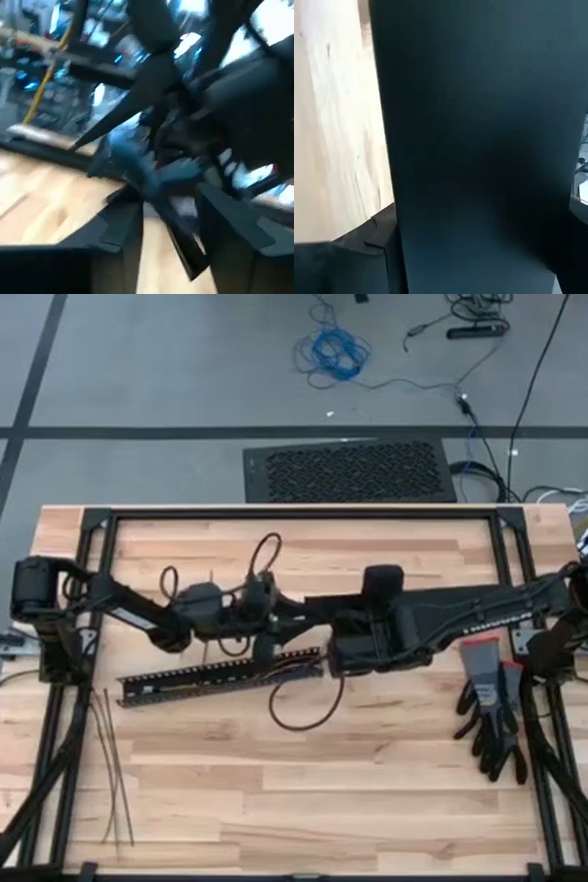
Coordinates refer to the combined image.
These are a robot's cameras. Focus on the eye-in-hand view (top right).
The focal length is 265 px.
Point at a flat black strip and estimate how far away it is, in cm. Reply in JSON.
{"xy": [478, 122], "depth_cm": 5.8}
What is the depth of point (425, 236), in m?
0.067
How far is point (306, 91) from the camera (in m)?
0.190
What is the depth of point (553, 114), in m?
0.060
